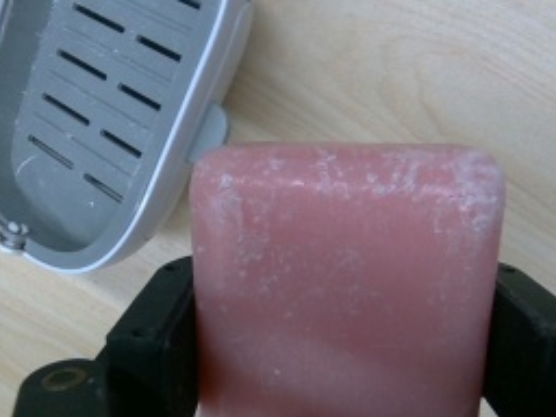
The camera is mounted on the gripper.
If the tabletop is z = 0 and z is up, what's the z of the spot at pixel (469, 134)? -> 0.0 cm
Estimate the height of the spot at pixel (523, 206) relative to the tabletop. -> 0.0 cm
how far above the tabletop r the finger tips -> 8.1 cm
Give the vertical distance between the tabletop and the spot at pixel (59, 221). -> 3.9 cm
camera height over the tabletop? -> 19.0 cm
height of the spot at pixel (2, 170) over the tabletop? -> 3.3 cm
